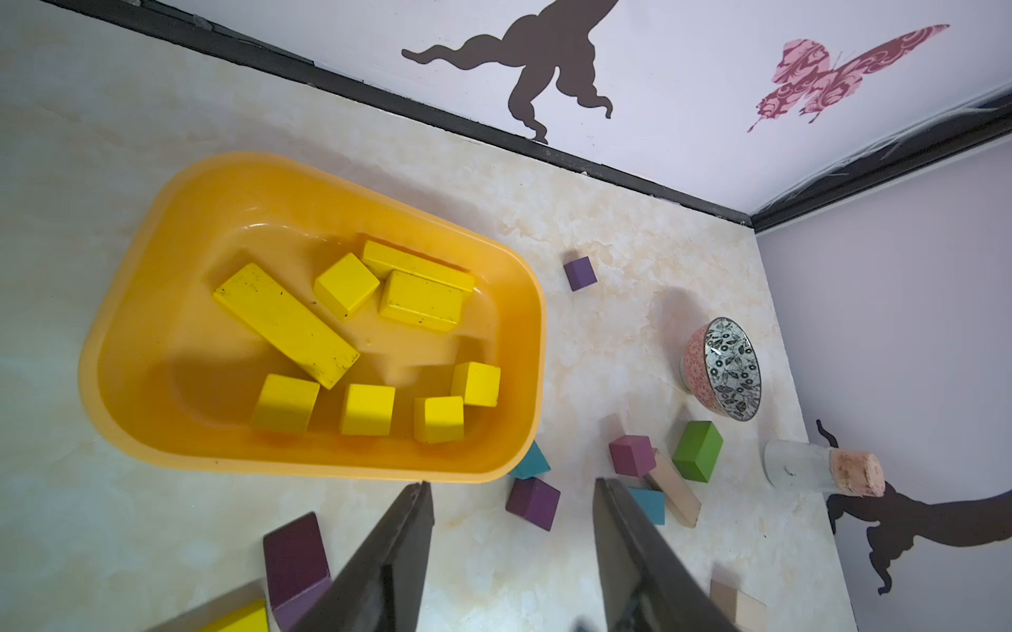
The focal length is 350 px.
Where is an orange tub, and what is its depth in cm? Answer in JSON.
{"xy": [130, 262], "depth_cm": 16.8}
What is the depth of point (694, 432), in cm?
43.8
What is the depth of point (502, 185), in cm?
38.9
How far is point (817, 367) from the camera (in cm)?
67.3
